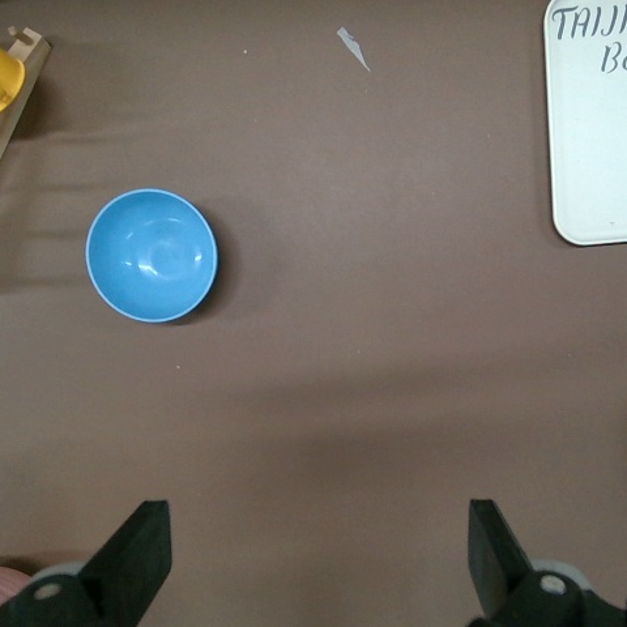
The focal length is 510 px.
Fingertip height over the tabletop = 0.402 meters.
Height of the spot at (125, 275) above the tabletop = 0.024 meters.
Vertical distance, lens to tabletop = 0.559 meters.
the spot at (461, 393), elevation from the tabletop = 0.000 meters.
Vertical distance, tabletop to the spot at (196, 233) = 0.019 meters.
